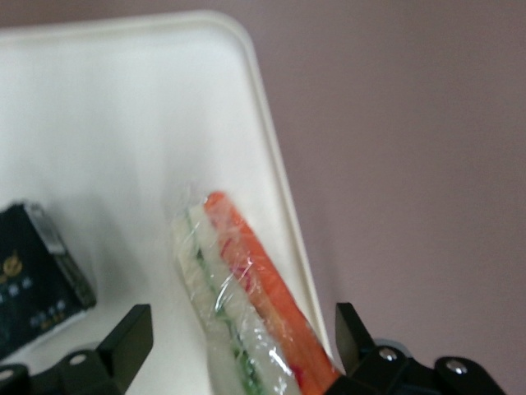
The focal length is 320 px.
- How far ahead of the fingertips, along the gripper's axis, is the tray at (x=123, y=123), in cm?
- Around 8.3 cm forward.
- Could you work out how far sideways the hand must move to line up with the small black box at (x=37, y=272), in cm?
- 11.9 cm left, approximately.
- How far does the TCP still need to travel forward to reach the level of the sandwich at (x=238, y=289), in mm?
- 35 mm.
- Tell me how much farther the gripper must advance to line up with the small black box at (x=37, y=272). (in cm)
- That'd be 2.2 cm.
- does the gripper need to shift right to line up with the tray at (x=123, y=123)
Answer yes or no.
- no
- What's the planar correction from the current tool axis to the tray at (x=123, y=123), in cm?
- Shift 9.3 cm left and 9.6 cm up.
